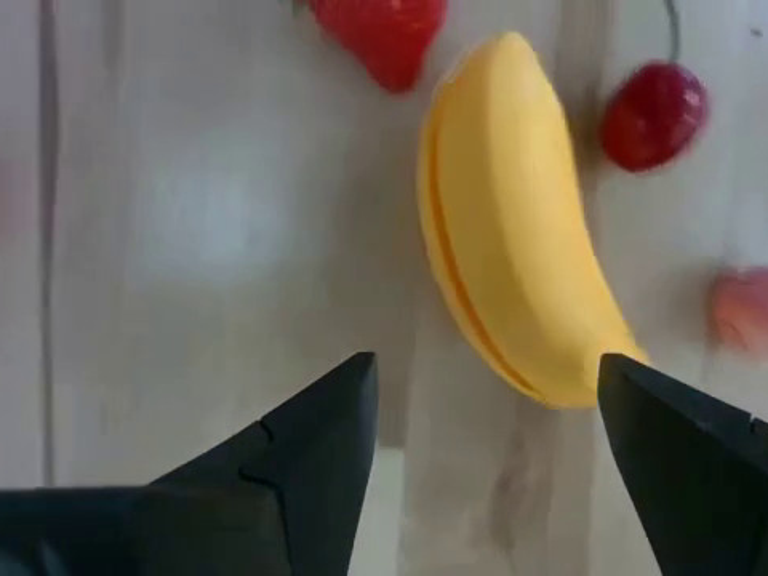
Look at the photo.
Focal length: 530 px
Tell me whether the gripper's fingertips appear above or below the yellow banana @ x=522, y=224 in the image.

Below

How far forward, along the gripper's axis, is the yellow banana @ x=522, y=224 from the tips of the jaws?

Approximately 1.1 cm

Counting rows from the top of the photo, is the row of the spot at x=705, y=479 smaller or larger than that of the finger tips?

Larger

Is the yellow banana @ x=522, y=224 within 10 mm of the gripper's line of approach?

No

